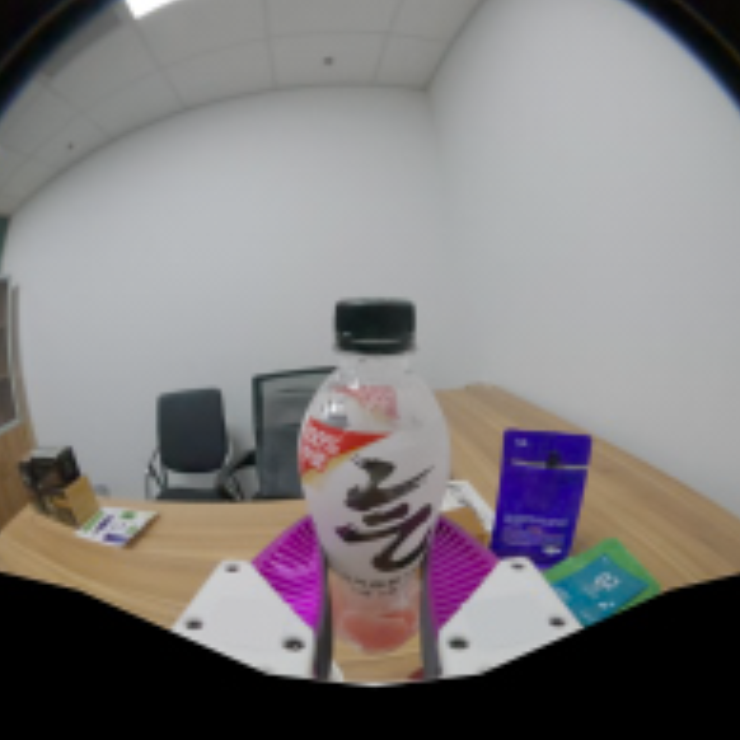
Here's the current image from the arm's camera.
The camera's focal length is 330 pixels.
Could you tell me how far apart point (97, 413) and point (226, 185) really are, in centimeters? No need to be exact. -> 157 centimeters
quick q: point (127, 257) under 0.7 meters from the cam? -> nope
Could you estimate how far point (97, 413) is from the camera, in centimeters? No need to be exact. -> 153 centimeters
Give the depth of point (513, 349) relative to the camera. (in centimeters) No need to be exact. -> 125 centimeters
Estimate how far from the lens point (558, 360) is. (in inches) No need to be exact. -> 38 inches
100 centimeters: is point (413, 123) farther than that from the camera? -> yep
